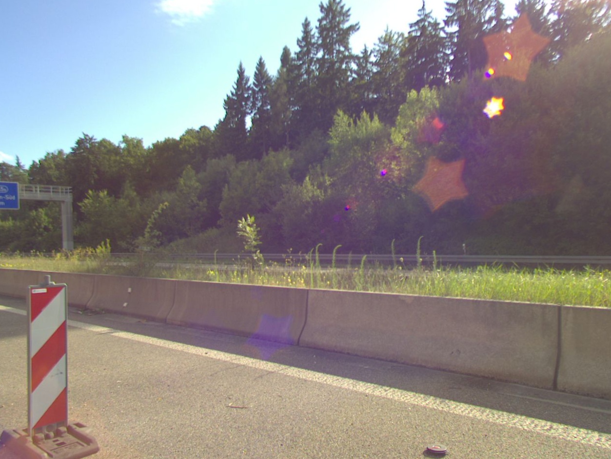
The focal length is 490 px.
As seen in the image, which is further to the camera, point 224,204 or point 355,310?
point 224,204

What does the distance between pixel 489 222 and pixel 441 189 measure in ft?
13.8

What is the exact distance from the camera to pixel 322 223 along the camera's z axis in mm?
34194

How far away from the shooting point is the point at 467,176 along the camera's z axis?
26471 millimetres

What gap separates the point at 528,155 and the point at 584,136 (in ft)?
8.96

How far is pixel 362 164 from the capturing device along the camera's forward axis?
32.4m

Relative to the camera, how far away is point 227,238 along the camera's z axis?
45246 millimetres

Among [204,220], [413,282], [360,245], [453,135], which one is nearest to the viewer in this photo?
[413,282]

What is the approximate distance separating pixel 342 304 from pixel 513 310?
2.35m

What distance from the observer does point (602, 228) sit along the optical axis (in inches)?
913

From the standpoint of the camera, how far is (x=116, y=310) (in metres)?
10.7

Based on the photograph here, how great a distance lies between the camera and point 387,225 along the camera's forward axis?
1342 inches

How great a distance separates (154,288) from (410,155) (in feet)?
71.3

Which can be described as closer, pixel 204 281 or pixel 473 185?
pixel 204 281

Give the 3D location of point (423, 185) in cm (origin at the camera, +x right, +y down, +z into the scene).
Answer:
(692, -249, 2871)

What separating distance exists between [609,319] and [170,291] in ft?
24.5

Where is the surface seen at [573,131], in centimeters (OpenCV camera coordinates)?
(1267, -452, 2325)

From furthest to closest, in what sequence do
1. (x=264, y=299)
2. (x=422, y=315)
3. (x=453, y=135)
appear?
1. (x=453, y=135)
2. (x=264, y=299)
3. (x=422, y=315)

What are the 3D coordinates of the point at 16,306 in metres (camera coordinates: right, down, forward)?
(-7.52, 1.96, 12.57)

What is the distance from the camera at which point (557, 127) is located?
23.5 m

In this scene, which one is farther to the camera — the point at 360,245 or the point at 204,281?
the point at 360,245

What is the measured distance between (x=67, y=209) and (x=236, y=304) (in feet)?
193

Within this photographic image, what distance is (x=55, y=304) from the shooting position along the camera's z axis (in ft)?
42.0
